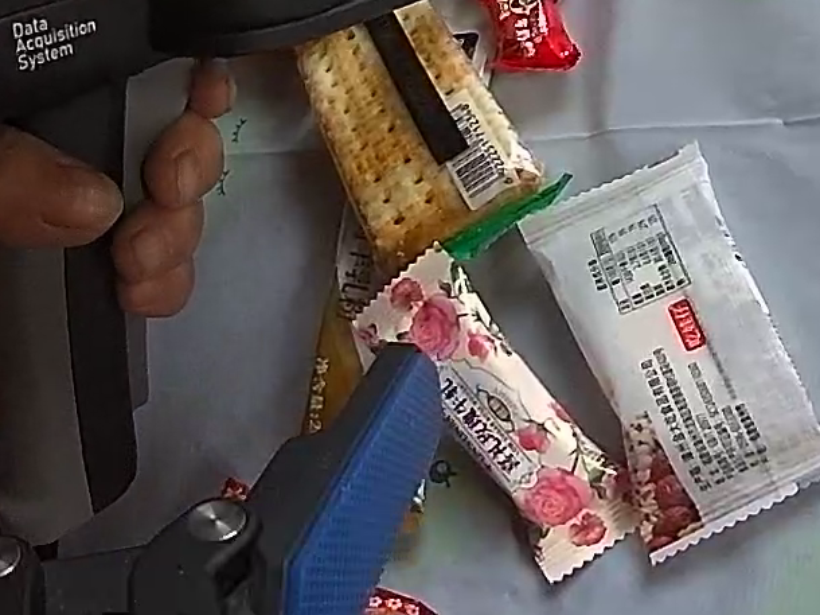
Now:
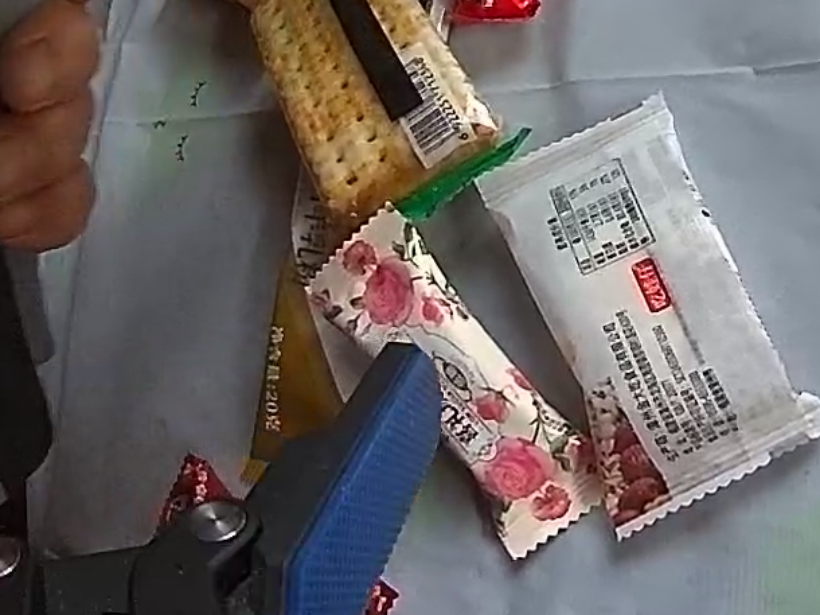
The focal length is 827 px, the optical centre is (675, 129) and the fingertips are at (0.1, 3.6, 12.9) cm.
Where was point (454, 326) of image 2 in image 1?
[497, 361]
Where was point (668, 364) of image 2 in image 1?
[703, 399]
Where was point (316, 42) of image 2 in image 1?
[363, 86]
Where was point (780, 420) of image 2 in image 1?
[807, 453]
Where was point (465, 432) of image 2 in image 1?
[507, 461]
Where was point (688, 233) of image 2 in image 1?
[722, 276]
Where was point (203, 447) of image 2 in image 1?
[240, 468]
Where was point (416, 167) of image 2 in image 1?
[461, 209]
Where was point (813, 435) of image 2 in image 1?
out of view
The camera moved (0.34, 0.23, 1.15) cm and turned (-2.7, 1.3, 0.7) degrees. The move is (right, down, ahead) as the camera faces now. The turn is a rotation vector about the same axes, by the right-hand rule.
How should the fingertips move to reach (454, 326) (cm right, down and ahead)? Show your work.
Match in image 1: (497, 361)
Lens distortion: small
With the camera's turn undone = (497, 361) rotated by (2.7, -1.3, -0.7) degrees = (482, 323)
Disparity in x = 482 - 454 = 28 px
Pixels from centre = 482 - 675 = -193 px
Depth = (focal length * move right - pixels from centre * move ahead) / disparity = (827 * 0.34 - (-193) * 1.15) / 28 = (281.18 - (-221.95)) / 28 = 503.13 / 28 = 18.0 cm
Right of the camera: about -5.0 cm
Down from the camera: about 4.5 cm
From the fingertips = (right, down, depth) - fingertips = (-5.0, 4.5, 18.0) - (0.1, 3.6, 12.9) = (-5.1, 0.9, 5.1) cm
Would the fingertips close on that exact spot? no
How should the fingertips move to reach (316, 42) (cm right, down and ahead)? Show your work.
Match in image 1: (363, 86)
Lens distortion: too large to triangulate
Depth by eye: about 21.4 cm
Right of the camera: about -10.0 cm
Down from the camera: about -2.4 cm
From the fingertips = (right, down, depth) - fingertips = (-10.0, -2.4, 21.4) - (0.1, 3.6, 12.9) = (-10.1, -6.0, 8.5) cm
Would the fingertips close on that exact spot? no
